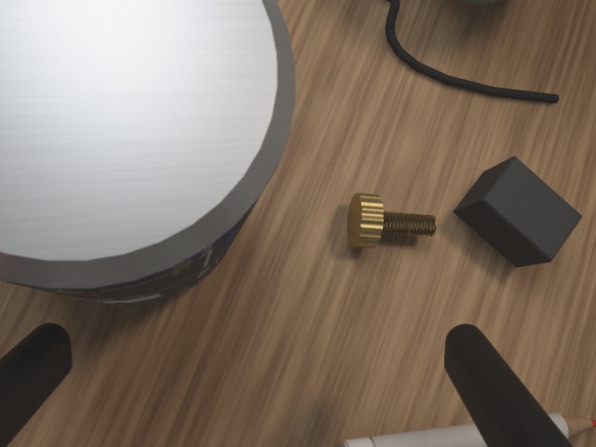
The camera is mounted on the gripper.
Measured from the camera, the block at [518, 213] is 0.201 meters away.
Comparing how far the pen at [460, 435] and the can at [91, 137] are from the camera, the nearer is the can.
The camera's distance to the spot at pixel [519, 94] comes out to 0.232 meters.
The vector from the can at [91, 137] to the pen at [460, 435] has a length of 0.163 meters.
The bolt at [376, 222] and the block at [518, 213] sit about 0.050 meters from each other.
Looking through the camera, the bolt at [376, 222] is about 0.196 meters away.
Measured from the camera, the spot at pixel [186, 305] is 0.198 meters away.
